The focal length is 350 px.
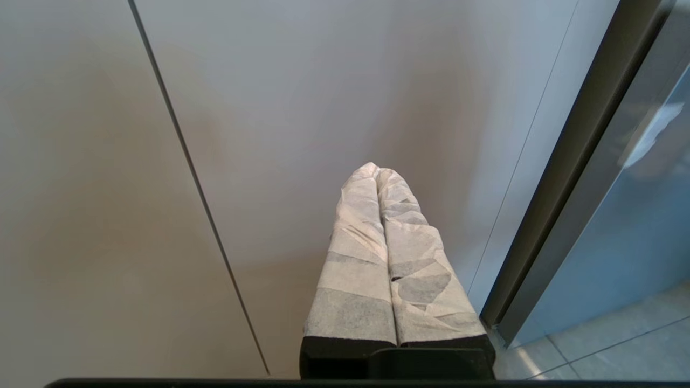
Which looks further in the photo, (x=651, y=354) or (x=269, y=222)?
(x=651, y=354)

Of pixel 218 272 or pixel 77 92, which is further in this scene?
pixel 218 272

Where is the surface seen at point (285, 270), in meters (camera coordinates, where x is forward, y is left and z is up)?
(0.521, 0.084, -0.106)

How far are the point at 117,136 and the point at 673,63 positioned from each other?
60.5 cm

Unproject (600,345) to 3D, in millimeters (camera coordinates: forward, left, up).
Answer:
(886, -658, -374)

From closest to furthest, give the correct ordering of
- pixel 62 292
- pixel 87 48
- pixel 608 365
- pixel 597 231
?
pixel 87 48 < pixel 62 292 < pixel 597 231 < pixel 608 365

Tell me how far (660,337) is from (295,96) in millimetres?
1127

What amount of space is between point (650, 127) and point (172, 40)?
55.7 cm

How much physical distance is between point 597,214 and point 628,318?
60.8 centimetres

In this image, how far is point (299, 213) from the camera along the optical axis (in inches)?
17.90

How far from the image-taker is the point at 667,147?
487mm

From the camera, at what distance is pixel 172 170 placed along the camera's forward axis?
0.355 meters

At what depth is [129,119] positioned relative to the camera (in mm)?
310

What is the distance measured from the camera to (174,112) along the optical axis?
1.049ft

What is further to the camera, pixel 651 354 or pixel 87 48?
pixel 651 354

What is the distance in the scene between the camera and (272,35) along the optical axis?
30.5 centimetres

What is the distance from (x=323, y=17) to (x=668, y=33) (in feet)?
1.356

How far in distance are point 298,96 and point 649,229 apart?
2.346 ft

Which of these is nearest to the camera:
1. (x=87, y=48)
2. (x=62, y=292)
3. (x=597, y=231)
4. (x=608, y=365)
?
(x=87, y=48)

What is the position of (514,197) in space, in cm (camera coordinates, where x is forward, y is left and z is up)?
(60.0, -29.4, 0.2)

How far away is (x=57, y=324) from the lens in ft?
1.445

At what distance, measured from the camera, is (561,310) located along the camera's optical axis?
0.806 meters

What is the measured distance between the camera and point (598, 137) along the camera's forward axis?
20.68 inches
